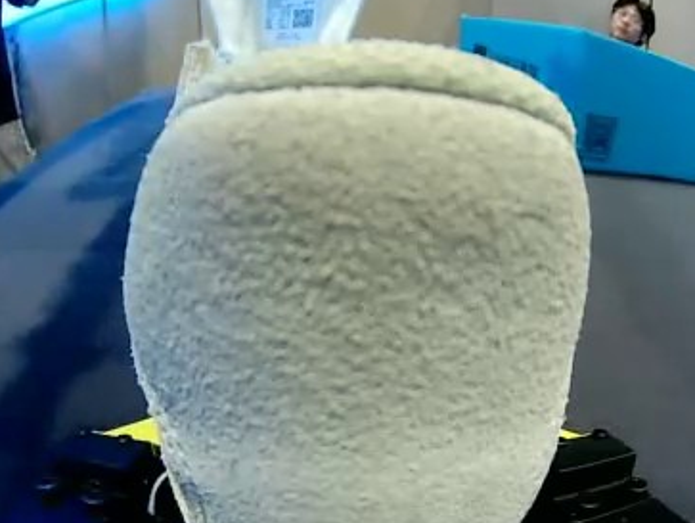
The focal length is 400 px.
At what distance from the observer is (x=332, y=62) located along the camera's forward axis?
4.5 centimetres

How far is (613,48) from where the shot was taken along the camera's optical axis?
279 mm

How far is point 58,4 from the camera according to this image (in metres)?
1.28

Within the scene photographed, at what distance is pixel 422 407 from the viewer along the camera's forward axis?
1.99 inches

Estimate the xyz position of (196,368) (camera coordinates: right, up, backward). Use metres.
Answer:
(-0.021, -0.015, -0.052)

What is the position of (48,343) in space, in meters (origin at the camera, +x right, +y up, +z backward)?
(-0.150, -0.041, -0.160)

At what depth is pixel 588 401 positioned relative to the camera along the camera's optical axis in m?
0.14

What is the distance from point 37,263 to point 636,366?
14.20 inches

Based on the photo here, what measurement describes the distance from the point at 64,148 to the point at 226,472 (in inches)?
23.21

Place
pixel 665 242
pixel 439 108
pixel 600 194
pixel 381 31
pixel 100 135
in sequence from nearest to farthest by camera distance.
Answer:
pixel 439 108 → pixel 665 242 → pixel 600 194 → pixel 100 135 → pixel 381 31

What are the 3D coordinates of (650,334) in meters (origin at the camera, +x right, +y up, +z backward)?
(0.159, -0.038, -0.166)

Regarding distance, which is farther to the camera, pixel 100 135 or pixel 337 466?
pixel 100 135

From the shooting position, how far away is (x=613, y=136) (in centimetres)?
33.2

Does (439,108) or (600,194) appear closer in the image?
(439,108)

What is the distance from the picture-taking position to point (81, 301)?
0.616ft

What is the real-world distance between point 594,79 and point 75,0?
7.087 ft

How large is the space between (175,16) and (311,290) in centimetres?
206.6

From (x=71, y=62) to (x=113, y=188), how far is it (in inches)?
76.02

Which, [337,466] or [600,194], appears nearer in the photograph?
[337,466]

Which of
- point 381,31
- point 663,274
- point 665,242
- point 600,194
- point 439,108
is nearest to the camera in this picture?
point 439,108

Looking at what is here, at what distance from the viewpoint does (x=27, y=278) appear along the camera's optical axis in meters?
0.20

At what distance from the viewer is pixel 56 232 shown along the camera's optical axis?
0.25 meters

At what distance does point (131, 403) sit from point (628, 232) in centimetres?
33.1
